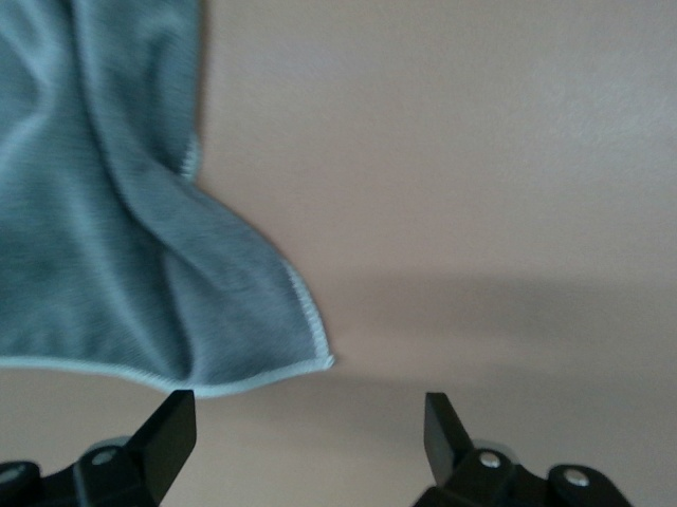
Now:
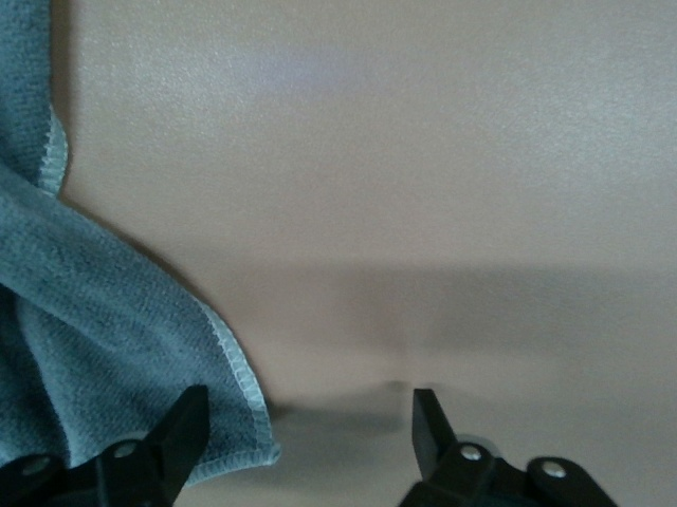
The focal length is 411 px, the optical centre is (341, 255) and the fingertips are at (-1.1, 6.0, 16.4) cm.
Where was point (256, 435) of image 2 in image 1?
[316, 350]
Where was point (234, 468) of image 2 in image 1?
[300, 371]
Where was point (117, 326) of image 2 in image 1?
[229, 272]
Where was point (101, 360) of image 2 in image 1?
[216, 296]
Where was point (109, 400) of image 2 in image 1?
[221, 322]
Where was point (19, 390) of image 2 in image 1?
[165, 312]
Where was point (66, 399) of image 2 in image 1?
[194, 319]
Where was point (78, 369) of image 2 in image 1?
[202, 300]
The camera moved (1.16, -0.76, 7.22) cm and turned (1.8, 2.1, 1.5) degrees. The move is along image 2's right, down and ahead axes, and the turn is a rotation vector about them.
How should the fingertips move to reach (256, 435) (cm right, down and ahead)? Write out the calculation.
Same point in image 1: (316, 350)
Lens distortion: small
With the camera's turn undone = (316, 350) rotated by (-1.8, -2.1, -1.5) degrees = (303, 365)
Parallax in y = 365 - 435 = -70 px
Pixels from centre = 365 - 255 = 110 px
Depth = (focal length · move down - pixels from centre · move ahead) / parallax = (411 · (-0.76) - 110 · 7.22) / (-70) = (-312.36 - 794.2) / (-70) = -1106.56 / (-70) = 15.8 cm
Right of the camera = (x - centre x) · depth / focal length = (256 - 341) · 15.8 / 411 = -3.3 cm
Down from the camera = (y - centre y) · depth / focal length = (435 - 255) · 15.8 / 411 = 6.9 cm
Offset = (right, down, depth) - fingertips = (-3.3, 6.9, 15.8) - (-1.1, 6.0, 16.4) = (-2.2, 0.9, -0.6) cm
Would the fingertips close on that exact spot? maybe
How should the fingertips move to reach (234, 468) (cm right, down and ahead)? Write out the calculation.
Same point in image 1: (300, 371)
Lens distortion: small
With the camera's turn undone = (300, 371) rotated by (-1.8, -2.1, -1.5) degrees = (288, 387)
Parallax in y = 387 - 468 = -81 px
Pixels from centre = 387 - 255 = 132 px
Depth = (focal length · move down - pixels from centre · move ahead) / parallax = (411 · (-0.76) - 132 · 7.22) / (-81) = (-312.36 - 953.04) / (-81) = -1265.4 / (-81) = 15.6 cm
Right of the camera = (x - centre x) · depth / focal length = (234 - 341) · 15.6 / 411 = -4.1 cm
Down from the camera = (y - centre y) · depth / focal length = (468 - 255) · 15.6 / 411 = 8.1 cm
Offset = (right, down, depth) - fingertips = (-4.1, 8.1, 15.6) - (-1.1, 6.0, 16.4) = (-3.0, 2.1, -0.8) cm
Would the fingertips close on that exact spot? no
